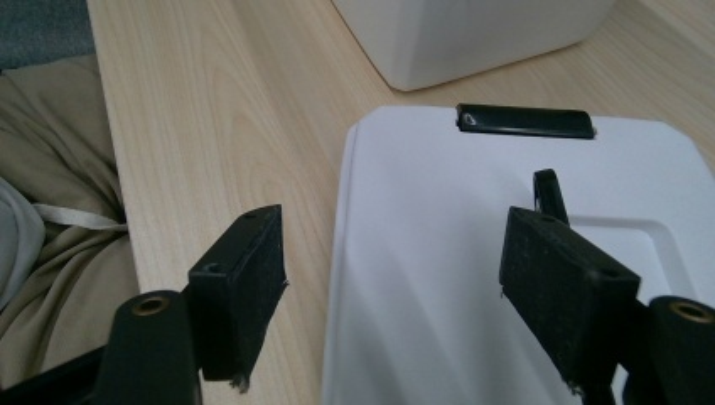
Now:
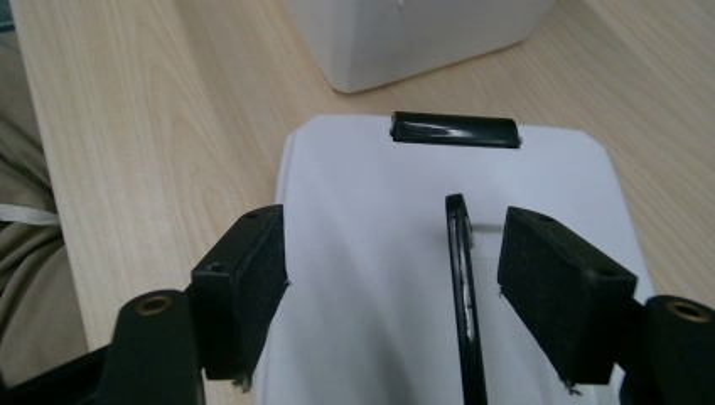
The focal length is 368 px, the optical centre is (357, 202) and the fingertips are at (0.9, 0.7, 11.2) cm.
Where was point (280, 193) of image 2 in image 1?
[345, 182]
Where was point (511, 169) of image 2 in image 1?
[587, 160]
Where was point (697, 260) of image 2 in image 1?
out of view
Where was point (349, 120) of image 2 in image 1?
[413, 111]
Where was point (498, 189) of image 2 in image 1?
[573, 181]
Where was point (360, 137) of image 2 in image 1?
[424, 127]
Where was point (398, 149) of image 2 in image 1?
[464, 139]
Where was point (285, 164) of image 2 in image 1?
[348, 155]
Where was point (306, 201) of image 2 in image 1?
[366, 191]
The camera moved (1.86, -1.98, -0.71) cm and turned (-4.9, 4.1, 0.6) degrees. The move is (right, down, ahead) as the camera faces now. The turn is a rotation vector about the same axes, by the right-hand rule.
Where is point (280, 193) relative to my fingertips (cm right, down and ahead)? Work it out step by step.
In image 1: (345, 182)
Lens distortion: small
Without the rotation = (345, 182) rotated by (4.9, -4.1, -0.6) degrees = (318, 150)
Parallax in y = 150 - 193 = -43 px
Pixels from centre = 150 - 202 = -52 px
Depth = (focal length * move down - pixels from centre * move ahead) / parallax = (368 * (-1.98) - (-52) * (-0.71)) / (-43) = (-728.64 - 36.92) / (-43) = -765.56 / (-43) = 17.8 cm
Right of the camera = (x - centre x) * depth / focal length = (280 - 357) * 17.8 / 368 = -3.7 cm
Down from the camera = (y - centre y) * depth / focal length = (193 - 202) * 17.8 / 368 = -0.4 cm
From the fingertips = (right, down, depth) - fingertips = (-3.7, -0.4, 17.8) - (0.9, 0.7, 11.2) = (-4.6, -1.1, 6.6) cm
Between the fingers? no
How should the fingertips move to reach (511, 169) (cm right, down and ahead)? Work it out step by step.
In image 1: (587, 160)
Lens distortion: small
Without the rotation = (587, 160) rotated by (4.9, -4.1, -0.6) degrees = (554, 128)
Parallax in x = 554 - 511 = 43 px
Pixels from centre = 554 - 357 = 197 px
Depth = (focal length * move right - pixels from centre * move ahead) / parallax = (368 * 1.86 - 197 * (-0.71)) / 43 = (684.48 - (-139.87)) / 43 = 824.35 / 43 = 19.2 cm
Right of the camera = (x - centre x) * depth / focal length = (511 - 357) * 19.2 / 368 = 8.0 cm
Down from the camera = (y - centre y) * depth / focal length = (169 - 202) * 19.2 / 368 = -1.7 cm
From the fingertips = (right, down, depth) - fingertips = (8.0, -1.7, 19.2) - (0.9, 0.7, 11.2) = (7.1, -2.4, 8.0) cm
Between the fingers? no
